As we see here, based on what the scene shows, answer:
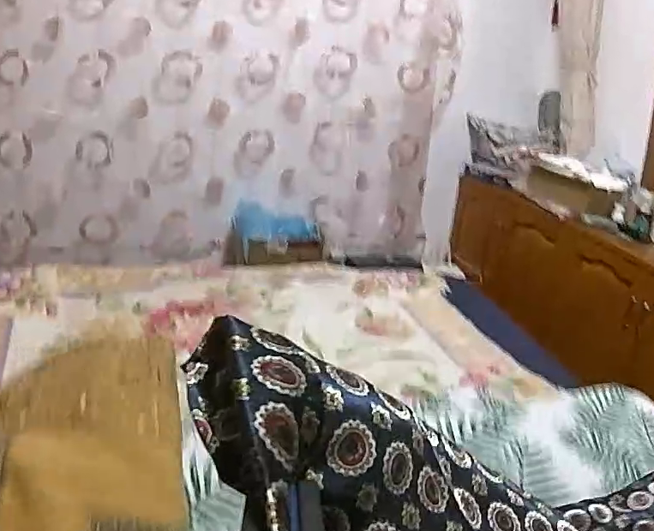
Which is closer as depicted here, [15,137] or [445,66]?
[15,137]

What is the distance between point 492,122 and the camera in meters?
2.376

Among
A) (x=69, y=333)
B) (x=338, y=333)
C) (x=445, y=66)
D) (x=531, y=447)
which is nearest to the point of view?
(x=531, y=447)

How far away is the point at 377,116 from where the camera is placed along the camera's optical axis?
218.0 cm

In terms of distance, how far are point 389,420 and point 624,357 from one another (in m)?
1.720

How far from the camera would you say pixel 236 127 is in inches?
79.00

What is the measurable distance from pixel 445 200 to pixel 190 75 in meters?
1.274

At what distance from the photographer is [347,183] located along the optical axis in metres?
2.225

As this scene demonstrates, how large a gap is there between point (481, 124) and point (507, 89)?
0.262 metres

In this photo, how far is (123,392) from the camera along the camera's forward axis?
0.337m

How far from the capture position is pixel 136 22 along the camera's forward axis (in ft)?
5.814

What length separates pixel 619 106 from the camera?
6.475 ft

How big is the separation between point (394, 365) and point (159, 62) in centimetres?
146.4

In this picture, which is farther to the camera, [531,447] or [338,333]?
[338,333]

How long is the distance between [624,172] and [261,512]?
2276 mm

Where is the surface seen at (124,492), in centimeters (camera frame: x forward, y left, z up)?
(26.7, 11.7, -12.9)

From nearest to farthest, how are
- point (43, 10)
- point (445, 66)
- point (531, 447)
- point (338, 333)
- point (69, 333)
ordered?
1. point (531, 447)
2. point (69, 333)
3. point (338, 333)
4. point (43, 10)
5. point (445, 66)

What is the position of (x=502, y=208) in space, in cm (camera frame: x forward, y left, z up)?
(217.4, -75.3, 26.3)

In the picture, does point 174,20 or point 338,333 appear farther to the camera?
point 174,20

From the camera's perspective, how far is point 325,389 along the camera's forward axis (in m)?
0.134

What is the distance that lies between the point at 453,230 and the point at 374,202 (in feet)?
1.529

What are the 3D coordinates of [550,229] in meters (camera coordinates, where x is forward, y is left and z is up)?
(1.904, -0.860, 0.166)

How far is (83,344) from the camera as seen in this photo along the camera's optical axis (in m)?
0.386
